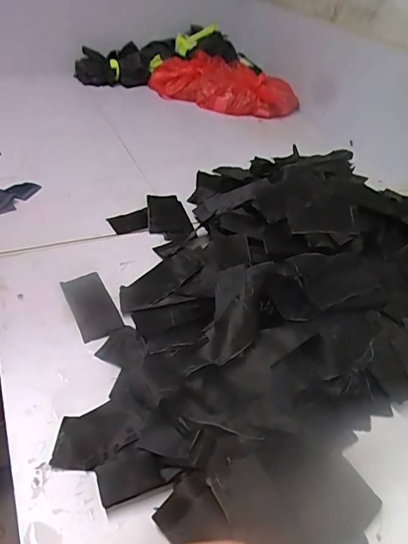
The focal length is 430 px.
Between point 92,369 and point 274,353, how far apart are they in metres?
0.209

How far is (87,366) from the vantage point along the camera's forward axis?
0.496 m

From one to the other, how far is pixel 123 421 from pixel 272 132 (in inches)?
37.17

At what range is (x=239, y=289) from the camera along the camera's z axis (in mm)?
504

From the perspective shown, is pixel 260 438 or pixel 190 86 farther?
pixel 190 86

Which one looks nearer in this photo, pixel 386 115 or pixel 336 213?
pixel 336 213

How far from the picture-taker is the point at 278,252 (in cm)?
66.5

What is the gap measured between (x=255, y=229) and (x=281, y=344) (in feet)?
0.836

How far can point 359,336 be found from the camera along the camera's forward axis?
51.0cm

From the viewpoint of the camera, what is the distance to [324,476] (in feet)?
1.307

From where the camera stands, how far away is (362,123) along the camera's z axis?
1080 mm

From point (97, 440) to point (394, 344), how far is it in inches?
13.95

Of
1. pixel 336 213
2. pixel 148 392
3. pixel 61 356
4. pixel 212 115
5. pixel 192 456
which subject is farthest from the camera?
pixel 212 115

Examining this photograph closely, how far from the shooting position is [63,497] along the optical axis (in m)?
0.385

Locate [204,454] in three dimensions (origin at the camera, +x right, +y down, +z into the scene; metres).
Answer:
(0.000, 0.169, 0.394)

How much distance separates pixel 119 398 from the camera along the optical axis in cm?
45.8

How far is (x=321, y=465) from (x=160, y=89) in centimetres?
113.6

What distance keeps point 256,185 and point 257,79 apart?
636 millimetres

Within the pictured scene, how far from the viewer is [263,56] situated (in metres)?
1.270

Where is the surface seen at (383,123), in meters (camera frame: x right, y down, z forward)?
(0.452, -0.374, 1.069)

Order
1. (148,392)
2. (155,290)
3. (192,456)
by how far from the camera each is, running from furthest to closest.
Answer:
(155,290)
(148,392)
(192,456)

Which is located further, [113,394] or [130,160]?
[130,160]

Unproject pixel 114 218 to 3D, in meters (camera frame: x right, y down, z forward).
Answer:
(-0.159, -0.094, 0.752)
